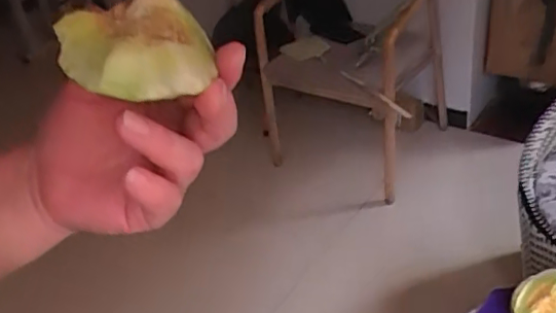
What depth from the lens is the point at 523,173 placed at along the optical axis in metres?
1.375

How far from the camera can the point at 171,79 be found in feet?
0.824

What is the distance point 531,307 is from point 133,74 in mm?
742

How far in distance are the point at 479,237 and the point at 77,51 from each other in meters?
1.688

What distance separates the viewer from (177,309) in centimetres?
209.2

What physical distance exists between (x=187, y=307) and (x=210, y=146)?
187.8 cm

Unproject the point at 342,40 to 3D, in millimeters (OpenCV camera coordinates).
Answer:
(198, -352, 1747)

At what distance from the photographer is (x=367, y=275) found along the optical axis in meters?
1.839

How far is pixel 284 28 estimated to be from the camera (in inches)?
74.90

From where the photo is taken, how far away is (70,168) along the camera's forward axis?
320 millimetres

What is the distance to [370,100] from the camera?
170.7cm

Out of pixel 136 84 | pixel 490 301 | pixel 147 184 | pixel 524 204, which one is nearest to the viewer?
pixel 136 84

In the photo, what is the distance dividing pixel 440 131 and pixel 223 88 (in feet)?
6.311

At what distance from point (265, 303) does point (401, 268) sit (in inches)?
18.68

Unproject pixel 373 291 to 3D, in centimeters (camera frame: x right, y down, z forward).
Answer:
(30.6, 43.3, 181.8)

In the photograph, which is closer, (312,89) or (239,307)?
(312,89)

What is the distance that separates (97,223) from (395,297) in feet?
5.076

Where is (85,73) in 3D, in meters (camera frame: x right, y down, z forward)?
(-0.080, -0.035, 0.249)

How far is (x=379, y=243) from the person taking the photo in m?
1.884

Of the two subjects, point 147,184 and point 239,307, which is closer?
point 147,184

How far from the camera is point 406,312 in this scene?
5.582 ft

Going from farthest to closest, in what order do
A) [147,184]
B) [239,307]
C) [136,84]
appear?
[239,307] → [147,184] → [136,84]

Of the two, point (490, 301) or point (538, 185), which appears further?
point (538, 185)
